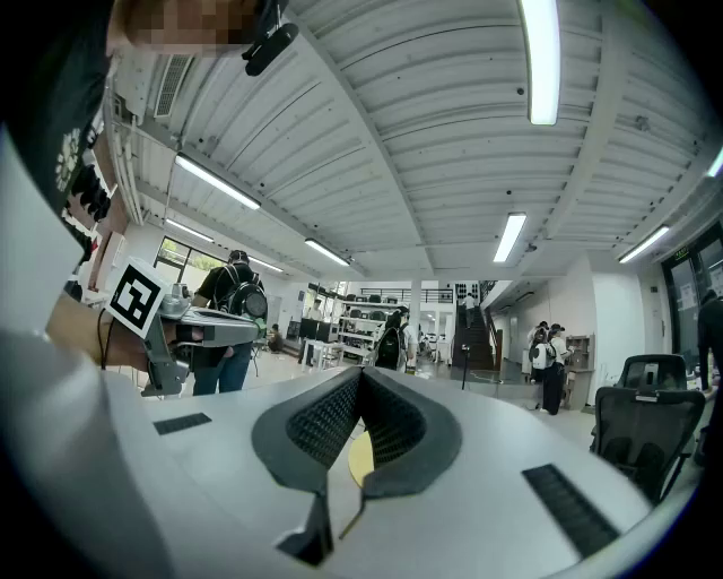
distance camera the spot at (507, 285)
368.1 centimeters, roughly.

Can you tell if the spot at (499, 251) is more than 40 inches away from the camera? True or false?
True

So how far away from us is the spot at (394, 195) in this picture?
It's 179.4 centimeters away.

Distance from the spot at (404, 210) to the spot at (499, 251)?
It's about 148.8 centimeters.

